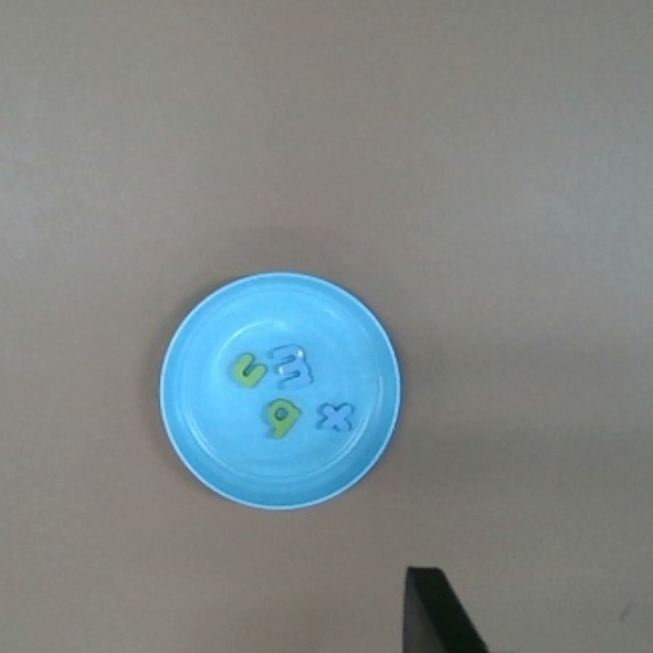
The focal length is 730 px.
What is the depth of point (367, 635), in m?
0.657
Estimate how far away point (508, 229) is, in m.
0.626
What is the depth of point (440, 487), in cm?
64.6
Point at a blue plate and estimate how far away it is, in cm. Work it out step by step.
Pixel: (280, 376)
Edges: (161, 390), (399, 390)
Size in pixels = 399 − 161 = 238 px
Real size ≈ 19.9 cm
Distance from the camera = focal length × real size ÷ size in pixels = 730 × 19.9 ÷ 238 = 61.0 cm
